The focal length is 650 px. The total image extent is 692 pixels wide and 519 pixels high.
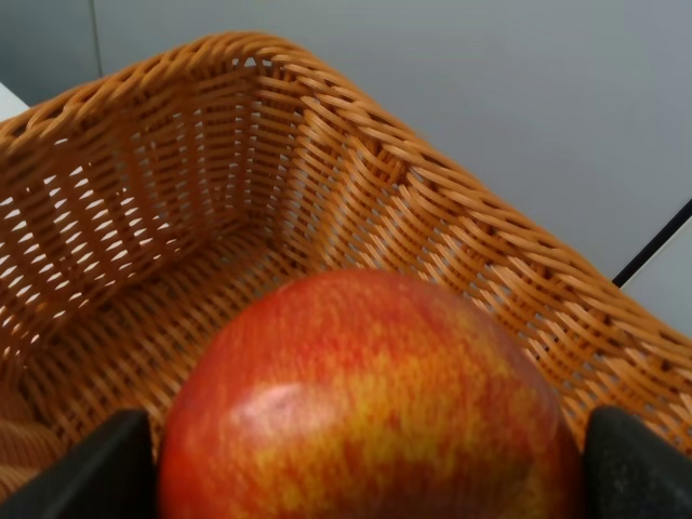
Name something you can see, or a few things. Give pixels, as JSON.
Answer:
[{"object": "apple", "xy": [368, 401]}]

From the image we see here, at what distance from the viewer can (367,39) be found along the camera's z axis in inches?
17.25

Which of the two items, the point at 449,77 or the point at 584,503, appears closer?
the point at 584,503

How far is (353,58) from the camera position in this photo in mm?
453

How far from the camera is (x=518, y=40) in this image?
1.235 ft

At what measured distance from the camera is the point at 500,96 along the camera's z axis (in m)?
0.40

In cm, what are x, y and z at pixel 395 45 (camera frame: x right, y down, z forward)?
(3.4, -14.2, 42.7)

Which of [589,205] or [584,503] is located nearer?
[584,503]

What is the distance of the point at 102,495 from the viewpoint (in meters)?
0.09

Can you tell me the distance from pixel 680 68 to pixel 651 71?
14mm

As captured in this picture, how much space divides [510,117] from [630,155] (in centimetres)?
7.3

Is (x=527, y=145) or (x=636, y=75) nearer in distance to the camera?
(x=636, y=75)

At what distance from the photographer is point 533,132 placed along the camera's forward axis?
394 millimetres

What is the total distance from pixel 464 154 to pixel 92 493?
37.9 cm

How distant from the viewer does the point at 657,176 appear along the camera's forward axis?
1.177ft

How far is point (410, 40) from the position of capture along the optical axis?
0.42 m

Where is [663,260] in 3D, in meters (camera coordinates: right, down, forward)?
(0.185, -0.002, 0.382)

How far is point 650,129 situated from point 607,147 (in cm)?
2.5
